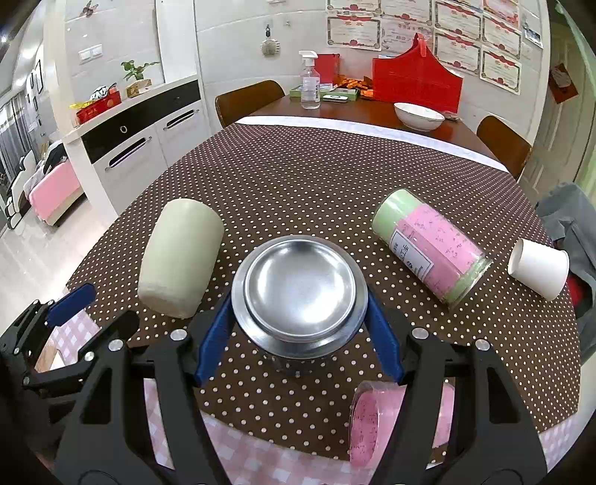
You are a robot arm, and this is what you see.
<question>How far from the can near column 300, row 295 is the tabletop near column 316, row 179 (inches)? Round it. Answer in JSON.</question>
<answer>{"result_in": 12}</answer>
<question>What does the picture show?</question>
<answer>A black and blue gripper holds a round metal-topped object over a table with a brown polka-dot cloth, with cups, a bowl, a spray bottle and a red bag around it.</answer>
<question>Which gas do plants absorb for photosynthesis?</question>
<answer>Carbon dioxide.</answer>
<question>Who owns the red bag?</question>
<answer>The photo can't tell me that.</answer>
